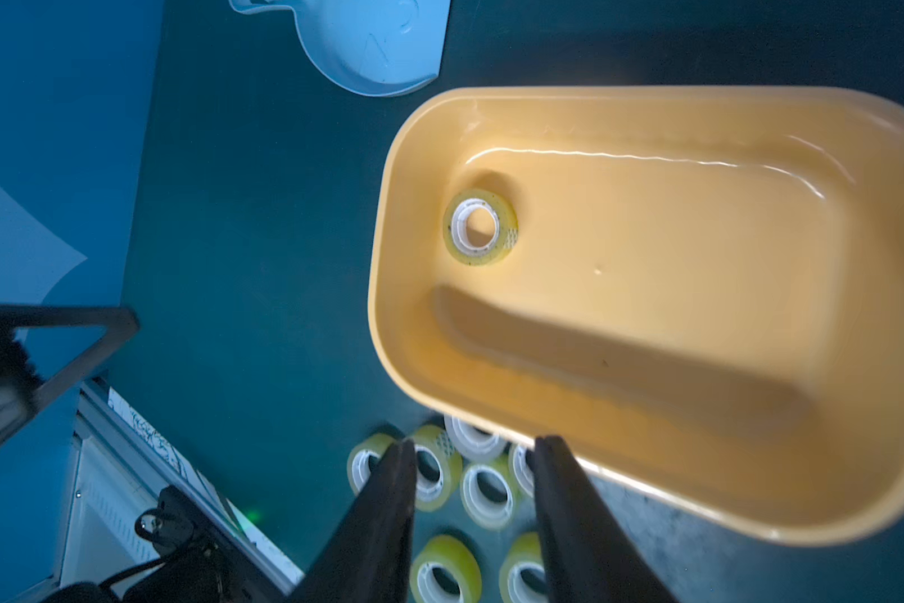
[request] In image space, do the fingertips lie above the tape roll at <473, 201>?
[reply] No.
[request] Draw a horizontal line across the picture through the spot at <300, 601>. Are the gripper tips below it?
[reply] No.
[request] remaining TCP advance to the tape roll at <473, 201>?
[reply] Around 164 mm forward.
